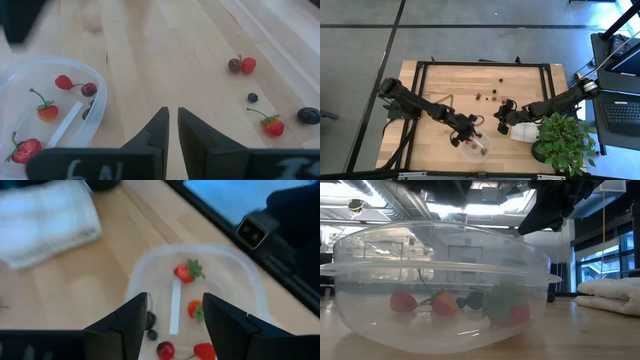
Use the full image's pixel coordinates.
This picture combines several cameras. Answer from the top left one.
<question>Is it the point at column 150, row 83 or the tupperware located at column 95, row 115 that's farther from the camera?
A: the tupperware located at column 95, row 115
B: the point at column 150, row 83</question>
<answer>B</answer>
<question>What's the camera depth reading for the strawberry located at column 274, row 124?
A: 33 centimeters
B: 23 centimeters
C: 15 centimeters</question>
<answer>B</answer>
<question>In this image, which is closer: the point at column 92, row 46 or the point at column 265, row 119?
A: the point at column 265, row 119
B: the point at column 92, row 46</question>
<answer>A</answer>
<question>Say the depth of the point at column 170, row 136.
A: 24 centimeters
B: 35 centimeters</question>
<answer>A</answer>
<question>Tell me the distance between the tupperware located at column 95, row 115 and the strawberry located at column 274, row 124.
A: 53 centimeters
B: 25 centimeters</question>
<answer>B</answer>
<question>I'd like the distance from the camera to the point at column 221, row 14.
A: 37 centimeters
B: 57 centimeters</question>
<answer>A</answer>
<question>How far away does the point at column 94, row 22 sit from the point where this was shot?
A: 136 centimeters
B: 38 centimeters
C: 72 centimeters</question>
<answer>B</answer>
